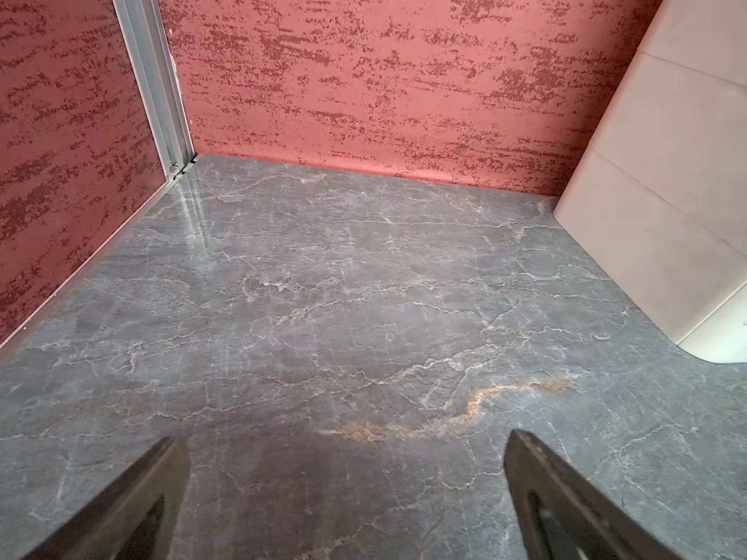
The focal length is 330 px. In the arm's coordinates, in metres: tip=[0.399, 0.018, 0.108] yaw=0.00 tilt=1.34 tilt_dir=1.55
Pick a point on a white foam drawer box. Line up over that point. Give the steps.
White foam drawer box: pixel (698, 171)
Spot straight below the gripper: (332, 545)
Error right in the image ≈ 0.250 m
Error up in the image ≈ 0.178 m
Image right, in the arm's axes = (cos(yaw), sin(yaw)) = (cos(0.00), sin(0.00)) = (1.000, 0.000)
Image up, in the arm's axes = (-sin(yaw), cos(yaw)) = (0.000, 1.000)
Move = error right * image right + error up * image up = 0.250 * (1.000, 0.000) + 0.178 * (0.000, 1.000) = (0.250, 0.178) m
New position = tip + move = (0.399, 0.018) + (0.250, 0.178) = (0.649, 0.196) m
Length of the move = sqrt(0.250^2 + 0.178^2) = 0.307 m
Already lined up (within 0.02 m)? 0.307 >= 0.02, so no
